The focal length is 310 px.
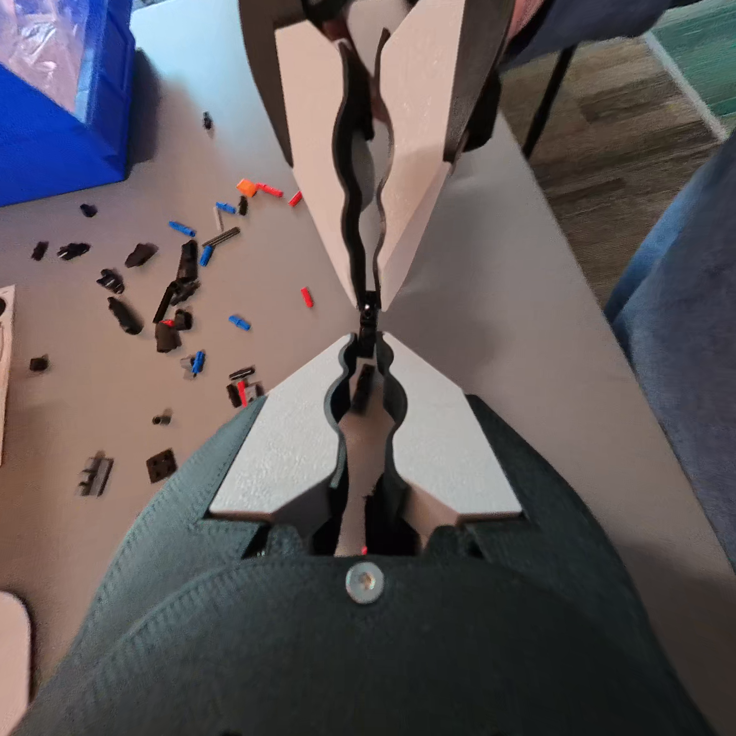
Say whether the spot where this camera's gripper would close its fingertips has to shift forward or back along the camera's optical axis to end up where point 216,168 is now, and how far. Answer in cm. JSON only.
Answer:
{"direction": "forward", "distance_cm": 11.6}

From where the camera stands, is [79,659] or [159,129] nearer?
[79,659]

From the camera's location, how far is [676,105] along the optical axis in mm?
1376

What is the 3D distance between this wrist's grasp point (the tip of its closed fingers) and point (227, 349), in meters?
0.123

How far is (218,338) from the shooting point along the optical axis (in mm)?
225

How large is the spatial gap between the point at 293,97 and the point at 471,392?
16.9cm

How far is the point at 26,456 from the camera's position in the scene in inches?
8.56

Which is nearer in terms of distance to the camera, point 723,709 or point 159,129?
point 723,709

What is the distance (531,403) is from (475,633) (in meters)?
0.170

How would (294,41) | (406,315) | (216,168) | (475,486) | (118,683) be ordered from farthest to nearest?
(216,168) → (406,315) → (294,41) → (475,486) → (118,683)

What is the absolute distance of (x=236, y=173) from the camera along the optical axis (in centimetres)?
26.4

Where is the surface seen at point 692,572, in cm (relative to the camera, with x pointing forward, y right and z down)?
(15.9, 16.7, 10.5)

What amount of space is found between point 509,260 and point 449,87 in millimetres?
139

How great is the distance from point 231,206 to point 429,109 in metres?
0.208

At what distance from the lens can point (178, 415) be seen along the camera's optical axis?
0.213m

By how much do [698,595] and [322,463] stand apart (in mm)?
217

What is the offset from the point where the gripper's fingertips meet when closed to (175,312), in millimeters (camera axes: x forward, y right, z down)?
(74, -141, -25)

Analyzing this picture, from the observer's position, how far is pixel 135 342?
0.232 metres

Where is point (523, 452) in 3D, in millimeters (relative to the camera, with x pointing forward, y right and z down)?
(76, 38, 21)

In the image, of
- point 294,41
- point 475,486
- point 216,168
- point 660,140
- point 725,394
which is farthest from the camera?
point 660,140

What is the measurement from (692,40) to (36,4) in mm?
2507

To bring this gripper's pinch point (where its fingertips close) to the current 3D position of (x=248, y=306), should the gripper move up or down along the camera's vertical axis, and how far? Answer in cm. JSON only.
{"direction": "up", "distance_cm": 3.1}

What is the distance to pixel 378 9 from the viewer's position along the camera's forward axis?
0.112 m

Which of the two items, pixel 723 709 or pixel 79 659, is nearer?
pixel 79 659

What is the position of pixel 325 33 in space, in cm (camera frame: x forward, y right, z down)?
(11.6, -1.6, -12.5)

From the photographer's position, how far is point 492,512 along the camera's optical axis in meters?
0.063

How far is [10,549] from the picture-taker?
0.202m
